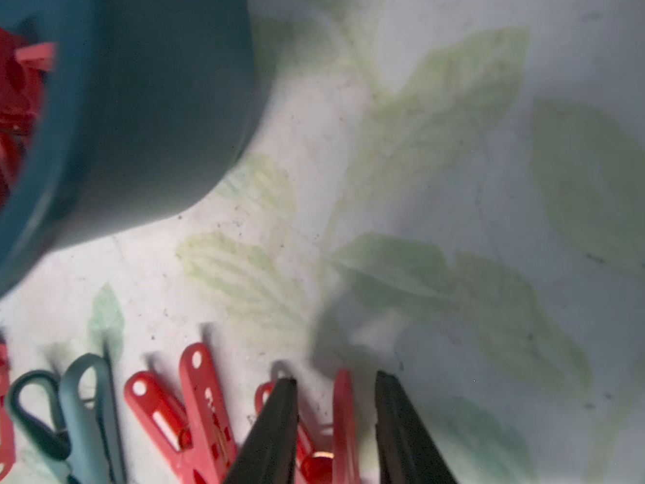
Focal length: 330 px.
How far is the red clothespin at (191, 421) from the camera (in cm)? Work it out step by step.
Actual size ≈ 2.7 cm
Endpoints: (153, 441), (225, 404)
Apparent size = sqrt((225 - 153)^2 + (441 - 404)^2) = 81 px
Distance from the camera = focal length * actual size / apparent size = 330 * 2.7 / 81 = 11.0 cm
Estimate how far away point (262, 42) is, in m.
0.103
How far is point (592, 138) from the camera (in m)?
0.084
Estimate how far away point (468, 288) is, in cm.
9.4
